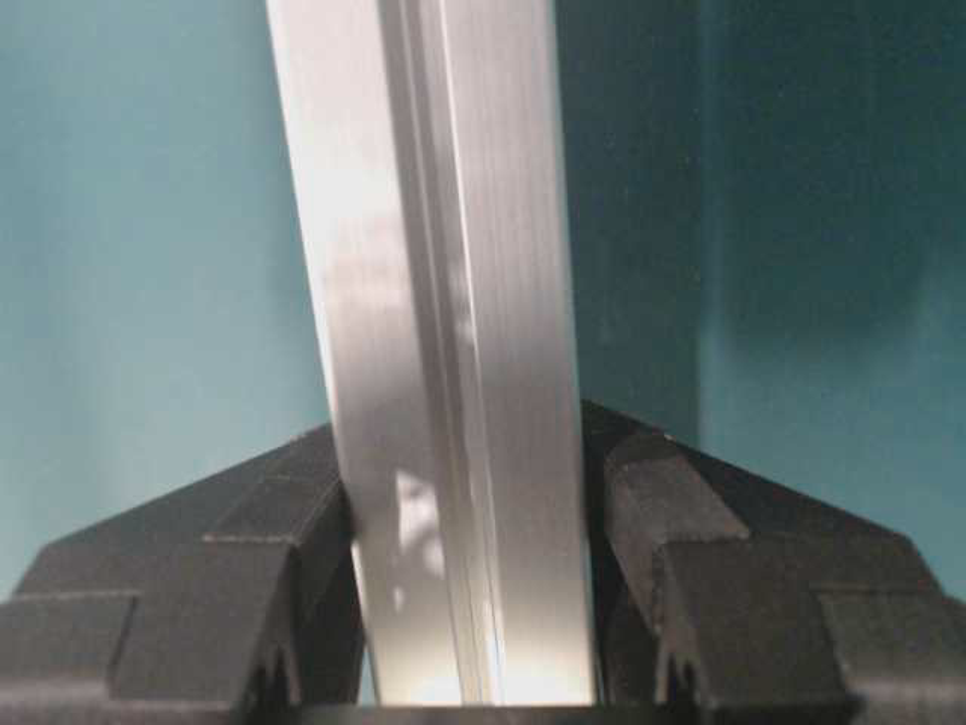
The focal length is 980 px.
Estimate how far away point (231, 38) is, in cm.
16.9
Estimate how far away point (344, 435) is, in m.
0.117
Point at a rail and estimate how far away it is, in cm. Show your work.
Location: (438, 271)
Edge pixels: (322, 360), (573, 341)
Size in the image = √((573 - 322)² + (360 - 341)²) = 252 px
True size ≈ 3.0 cm
Distance from the camera = focal length · true size / size in the image = 980 · 3.0 / 252 = 11.7 cm
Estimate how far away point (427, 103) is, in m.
0.110
